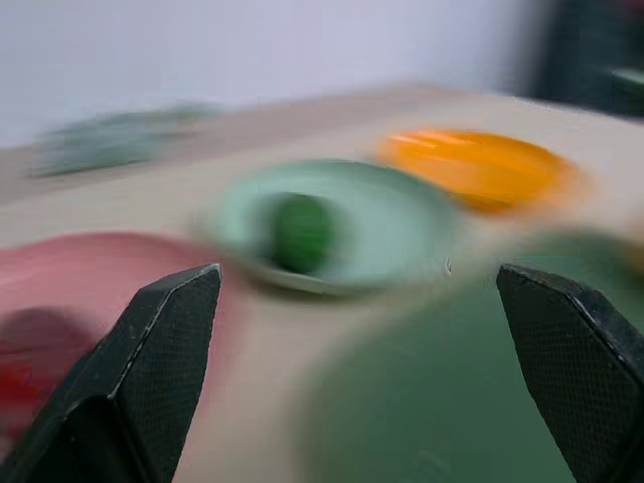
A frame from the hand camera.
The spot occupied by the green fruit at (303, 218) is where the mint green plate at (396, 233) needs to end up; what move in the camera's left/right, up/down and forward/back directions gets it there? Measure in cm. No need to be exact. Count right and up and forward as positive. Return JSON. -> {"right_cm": -7, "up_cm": 1, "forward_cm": -7}
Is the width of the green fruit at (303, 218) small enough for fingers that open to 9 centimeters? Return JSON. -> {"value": true}
